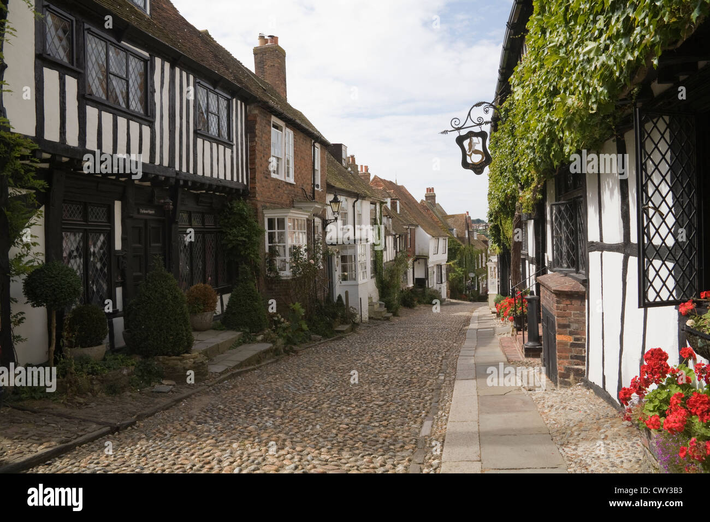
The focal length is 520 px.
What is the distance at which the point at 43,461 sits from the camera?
480cm

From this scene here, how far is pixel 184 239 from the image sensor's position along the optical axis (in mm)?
11281

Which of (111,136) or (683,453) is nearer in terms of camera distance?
(683,453)

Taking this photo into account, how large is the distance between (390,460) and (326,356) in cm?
648

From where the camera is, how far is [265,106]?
1344 cm

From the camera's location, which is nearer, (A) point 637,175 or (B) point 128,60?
(A) point 637,175

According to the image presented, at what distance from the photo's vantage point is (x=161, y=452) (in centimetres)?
524

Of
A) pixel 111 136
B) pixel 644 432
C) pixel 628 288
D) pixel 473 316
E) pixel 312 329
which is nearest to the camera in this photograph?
pixel 644 432

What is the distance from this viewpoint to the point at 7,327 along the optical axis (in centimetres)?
625

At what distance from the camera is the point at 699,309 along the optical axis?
3.84 metres

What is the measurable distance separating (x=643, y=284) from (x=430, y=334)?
1236cm

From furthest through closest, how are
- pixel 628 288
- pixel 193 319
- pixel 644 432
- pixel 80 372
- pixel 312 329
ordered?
1. pixel 312 329
2. pixel 193 319
3. pixel 80 372
4. pixel 628 288
5. pixel 644 432

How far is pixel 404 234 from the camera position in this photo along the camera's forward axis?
35344 mm

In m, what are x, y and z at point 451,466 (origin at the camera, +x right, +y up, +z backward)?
(0.87, -1.84, -4.71)

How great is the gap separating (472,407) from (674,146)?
4.02m

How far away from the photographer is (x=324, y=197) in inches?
721

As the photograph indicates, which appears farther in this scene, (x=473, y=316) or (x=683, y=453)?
(x=473, y=316)

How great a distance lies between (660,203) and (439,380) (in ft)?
18.5

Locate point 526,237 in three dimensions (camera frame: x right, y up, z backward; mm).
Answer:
(4049, 560, -12359)

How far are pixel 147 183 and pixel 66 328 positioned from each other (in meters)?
3.74

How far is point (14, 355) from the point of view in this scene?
652 cm

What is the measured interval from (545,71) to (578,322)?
3174 mm

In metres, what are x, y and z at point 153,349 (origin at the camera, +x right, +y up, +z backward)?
(-3.08, -1.35, -8.01)
